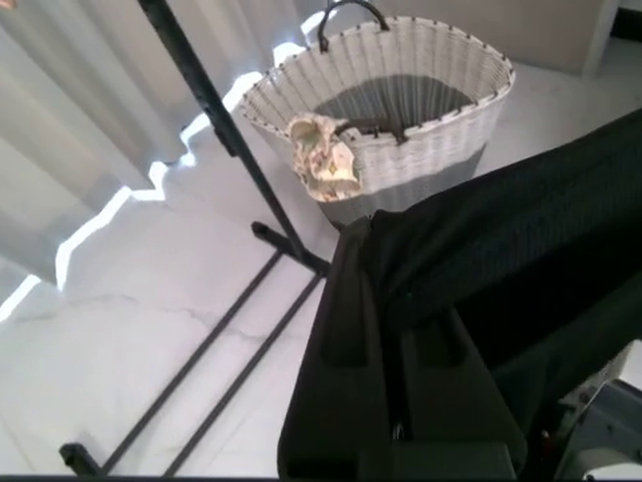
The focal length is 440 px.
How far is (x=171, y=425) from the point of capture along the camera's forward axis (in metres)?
1.033

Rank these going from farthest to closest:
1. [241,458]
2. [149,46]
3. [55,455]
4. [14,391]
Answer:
[149,46] > [14,391] > [55,455] > [241,458]

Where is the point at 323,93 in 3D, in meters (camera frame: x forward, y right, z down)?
(1.006, 0.007, -0.341)

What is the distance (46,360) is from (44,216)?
1.422 feet

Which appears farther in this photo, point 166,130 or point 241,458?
point 166,130

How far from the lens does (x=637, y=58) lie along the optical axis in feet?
4.140

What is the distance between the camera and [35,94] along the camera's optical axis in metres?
1.163

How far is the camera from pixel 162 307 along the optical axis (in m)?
1.218

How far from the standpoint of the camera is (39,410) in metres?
1.141

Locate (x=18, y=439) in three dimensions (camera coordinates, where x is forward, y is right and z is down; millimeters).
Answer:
(1110, -762, 502)

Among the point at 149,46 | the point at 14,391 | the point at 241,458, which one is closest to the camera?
the point at 241,458

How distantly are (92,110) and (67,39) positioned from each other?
0.190 m

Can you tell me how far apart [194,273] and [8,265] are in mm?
576

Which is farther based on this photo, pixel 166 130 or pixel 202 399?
pixel 166 130

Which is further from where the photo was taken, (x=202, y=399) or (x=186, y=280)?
(x=186, y=280)

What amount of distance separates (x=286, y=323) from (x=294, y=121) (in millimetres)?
571

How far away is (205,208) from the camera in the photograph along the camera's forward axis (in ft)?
4.528

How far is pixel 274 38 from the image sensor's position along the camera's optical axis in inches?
65.00

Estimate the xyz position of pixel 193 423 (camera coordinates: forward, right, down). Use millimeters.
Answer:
(1022, -297, 428)

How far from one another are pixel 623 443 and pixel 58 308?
139.5 cm

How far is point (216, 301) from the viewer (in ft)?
3.887

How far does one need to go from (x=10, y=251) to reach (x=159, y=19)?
0.973 meters

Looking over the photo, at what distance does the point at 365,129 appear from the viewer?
0.737 m
